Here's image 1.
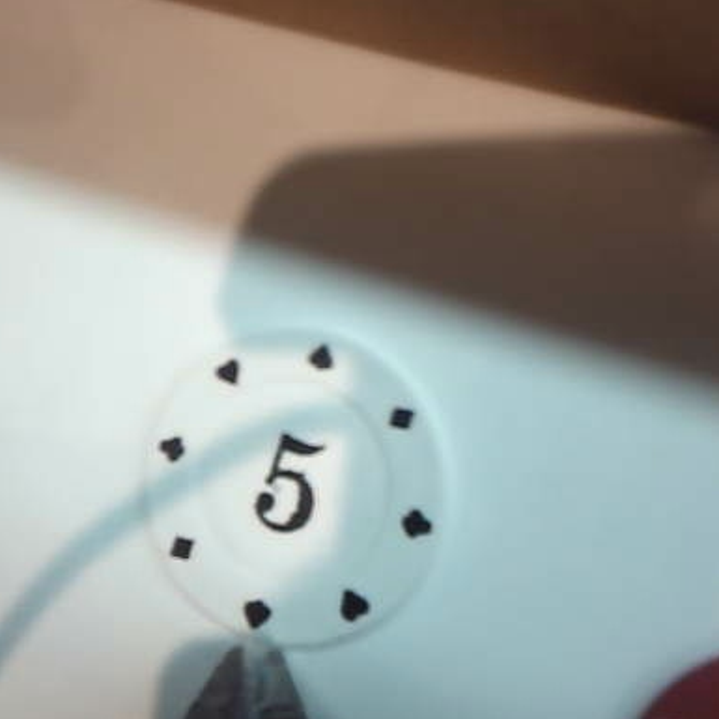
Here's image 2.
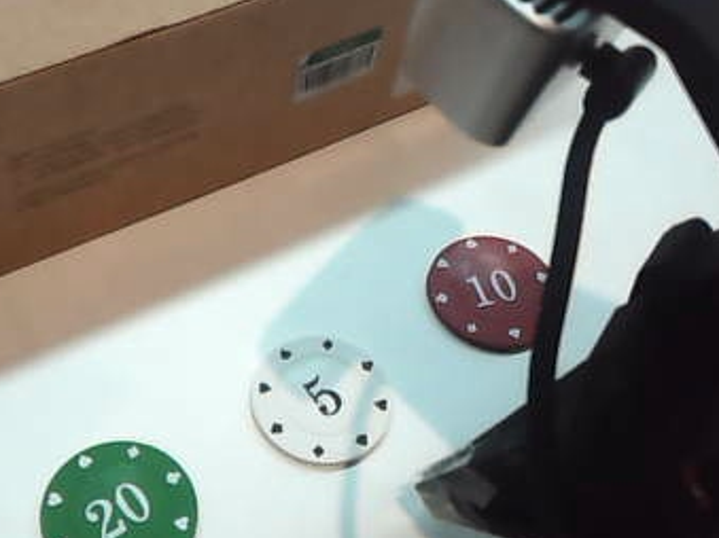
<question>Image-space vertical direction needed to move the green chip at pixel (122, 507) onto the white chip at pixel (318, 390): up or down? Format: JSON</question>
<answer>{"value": "up"}</answer>
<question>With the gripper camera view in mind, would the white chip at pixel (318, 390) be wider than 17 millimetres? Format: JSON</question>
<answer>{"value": true}</answer>
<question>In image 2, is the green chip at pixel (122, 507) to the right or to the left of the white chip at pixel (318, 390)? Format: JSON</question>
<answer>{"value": "left"}</answer>
